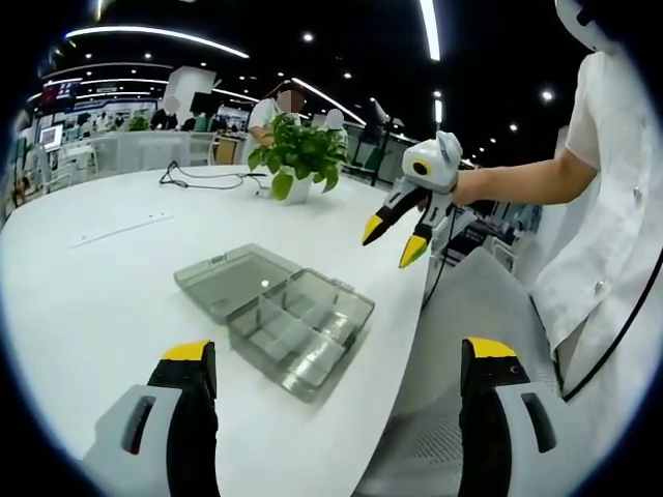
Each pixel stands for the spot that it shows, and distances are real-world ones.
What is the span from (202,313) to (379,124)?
93.40 inches

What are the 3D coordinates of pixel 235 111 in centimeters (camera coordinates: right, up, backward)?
(-244.3, 331.6, -413.9)

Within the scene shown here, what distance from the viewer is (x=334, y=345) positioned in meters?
0.198

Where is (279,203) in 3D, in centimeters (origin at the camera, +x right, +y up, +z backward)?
(-19.3, 15.0, -71.3)

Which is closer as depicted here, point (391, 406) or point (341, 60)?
point (391, 406)

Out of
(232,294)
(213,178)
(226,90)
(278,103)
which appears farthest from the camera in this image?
(226,90)

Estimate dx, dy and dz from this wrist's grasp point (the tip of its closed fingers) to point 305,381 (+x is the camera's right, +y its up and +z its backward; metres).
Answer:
(-0.030, -0.055, -0.043)

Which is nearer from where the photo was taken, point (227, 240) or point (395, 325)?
point (395, 325)

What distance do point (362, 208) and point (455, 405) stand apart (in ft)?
2.926

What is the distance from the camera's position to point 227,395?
0.154 meters

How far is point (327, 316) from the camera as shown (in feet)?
0.996

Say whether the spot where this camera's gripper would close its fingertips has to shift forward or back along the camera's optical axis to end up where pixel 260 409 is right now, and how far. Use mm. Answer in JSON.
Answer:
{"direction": "forward", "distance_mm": 38}

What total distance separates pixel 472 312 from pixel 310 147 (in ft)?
2.017

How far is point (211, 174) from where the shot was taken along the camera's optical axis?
2.808ft

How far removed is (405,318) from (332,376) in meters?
0.182

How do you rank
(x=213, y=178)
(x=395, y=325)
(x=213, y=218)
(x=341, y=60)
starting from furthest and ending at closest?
(x=341, y=60)
(x=213, y=178)
(x=213, y=218)
(x=395, y=325)

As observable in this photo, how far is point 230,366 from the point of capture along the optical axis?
7.29 inches

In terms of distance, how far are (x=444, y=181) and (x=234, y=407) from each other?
36.1 cm

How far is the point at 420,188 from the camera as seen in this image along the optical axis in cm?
30.9

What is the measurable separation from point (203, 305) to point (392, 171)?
5.264 m

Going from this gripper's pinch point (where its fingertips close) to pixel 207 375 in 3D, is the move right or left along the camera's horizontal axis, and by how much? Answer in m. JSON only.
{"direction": "left", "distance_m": 0.060}

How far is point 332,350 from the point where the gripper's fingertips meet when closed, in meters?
0.092

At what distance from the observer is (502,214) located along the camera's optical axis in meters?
3.415

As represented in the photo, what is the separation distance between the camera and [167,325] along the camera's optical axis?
190 millimetres

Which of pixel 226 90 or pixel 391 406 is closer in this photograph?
pixel 391 406

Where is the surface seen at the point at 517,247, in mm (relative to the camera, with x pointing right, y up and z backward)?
(2096, -5, -1879)

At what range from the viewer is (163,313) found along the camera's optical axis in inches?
7.94
